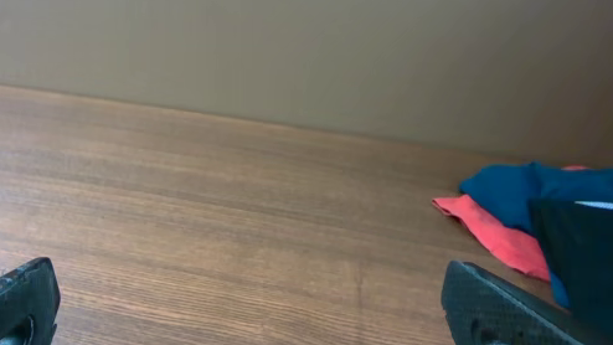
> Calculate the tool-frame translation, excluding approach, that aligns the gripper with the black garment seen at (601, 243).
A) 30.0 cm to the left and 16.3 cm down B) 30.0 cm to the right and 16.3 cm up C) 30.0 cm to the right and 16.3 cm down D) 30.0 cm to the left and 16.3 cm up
C
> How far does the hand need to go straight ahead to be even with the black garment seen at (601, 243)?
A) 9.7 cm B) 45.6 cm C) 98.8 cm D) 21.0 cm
D
